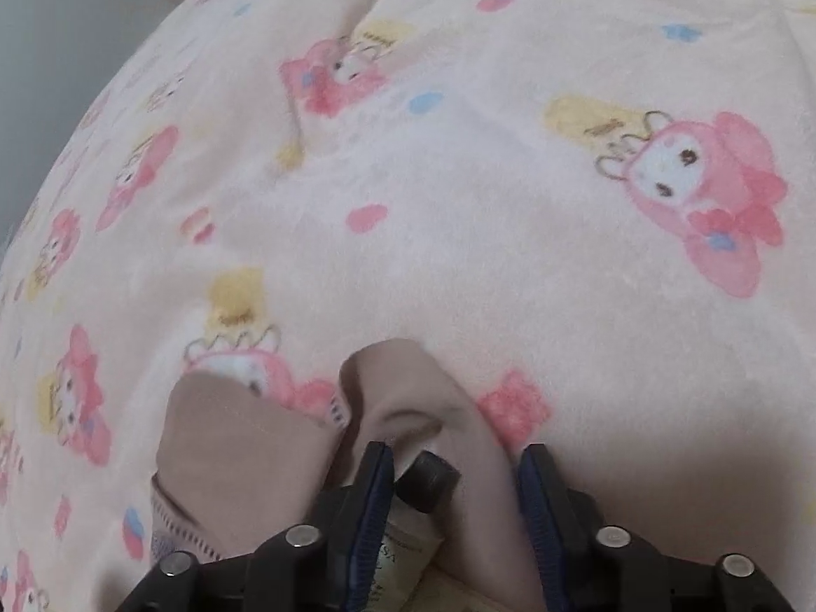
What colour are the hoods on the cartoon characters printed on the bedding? The characters' hoods are pink.
I'd like the distance from the camera to the object at [460, 417]. No need to be exact. Reply in plain English. In camera coordinates, the object at [460, 417] has a depth of 0.12 meters.
Measured side to side, is the small black cylindrical cap at [429, 480] larger than 0.03 meters? Answer yes or no. No
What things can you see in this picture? Cartoon-print blanket, folded cloth, small black object, gripper fingers
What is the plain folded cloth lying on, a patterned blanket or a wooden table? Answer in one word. Blanket
